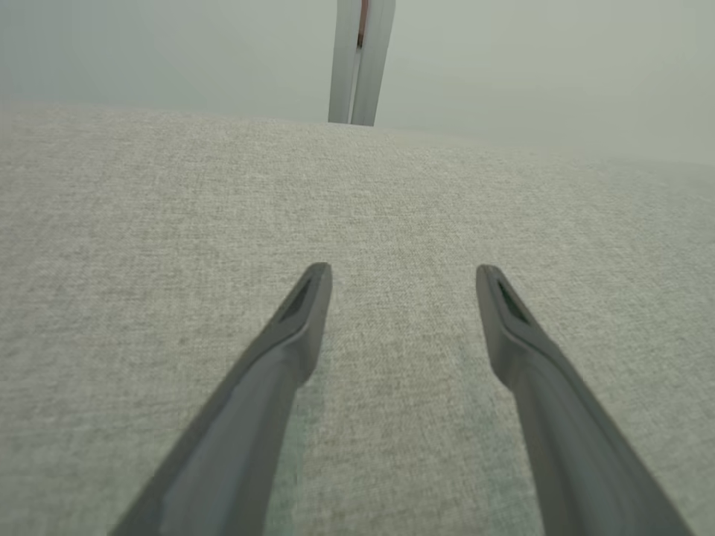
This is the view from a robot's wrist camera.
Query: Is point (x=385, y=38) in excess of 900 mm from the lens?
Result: No.
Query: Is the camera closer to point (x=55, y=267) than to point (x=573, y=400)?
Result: No.
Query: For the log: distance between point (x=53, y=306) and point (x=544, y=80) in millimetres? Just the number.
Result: 719
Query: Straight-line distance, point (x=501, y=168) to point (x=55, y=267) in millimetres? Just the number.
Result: 245
